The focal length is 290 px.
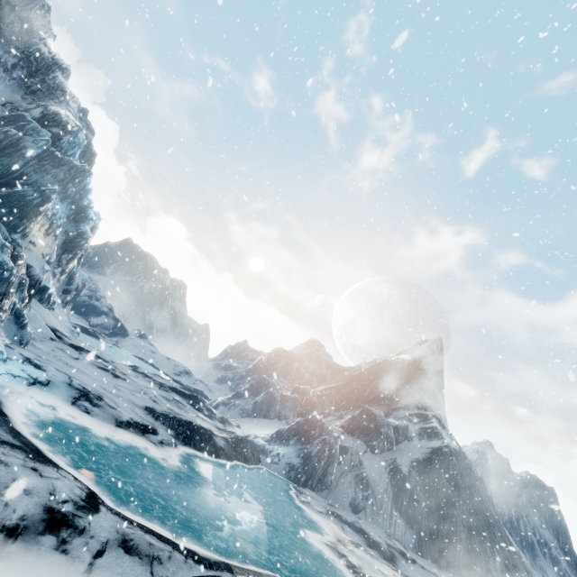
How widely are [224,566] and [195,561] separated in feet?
2.97

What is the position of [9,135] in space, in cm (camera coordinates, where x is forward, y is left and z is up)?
(2450, 2370, 1298)

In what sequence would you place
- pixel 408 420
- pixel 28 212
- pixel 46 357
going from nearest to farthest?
pixel 46 357
pixel 28 212
pixel 408 420

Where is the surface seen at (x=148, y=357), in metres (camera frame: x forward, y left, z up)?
(56.62, 27.52, -13.54)

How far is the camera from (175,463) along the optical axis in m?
12.5

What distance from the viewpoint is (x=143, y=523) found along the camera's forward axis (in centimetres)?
731

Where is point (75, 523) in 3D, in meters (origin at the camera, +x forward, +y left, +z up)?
(5.50, 4.06, -4.47)

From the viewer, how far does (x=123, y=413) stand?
13.7 metres

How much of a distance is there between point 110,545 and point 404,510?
28.8 m

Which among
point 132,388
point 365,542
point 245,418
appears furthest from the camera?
point 245,418

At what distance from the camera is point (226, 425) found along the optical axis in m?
30.1

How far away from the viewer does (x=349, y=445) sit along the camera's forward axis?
3106 centimetres

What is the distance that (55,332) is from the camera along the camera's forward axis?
21.4 m

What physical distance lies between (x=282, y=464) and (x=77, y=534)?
2243 centimetres

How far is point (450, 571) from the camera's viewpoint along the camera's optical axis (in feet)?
74.9

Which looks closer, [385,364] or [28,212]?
[28,212]

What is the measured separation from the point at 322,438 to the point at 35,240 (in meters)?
31.9

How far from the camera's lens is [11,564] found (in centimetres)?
439

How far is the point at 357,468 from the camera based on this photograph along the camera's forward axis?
28.7 metres

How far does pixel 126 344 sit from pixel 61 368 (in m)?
45.5

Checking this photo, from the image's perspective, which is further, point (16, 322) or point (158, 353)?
point (158, 353)

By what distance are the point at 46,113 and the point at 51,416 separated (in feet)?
111
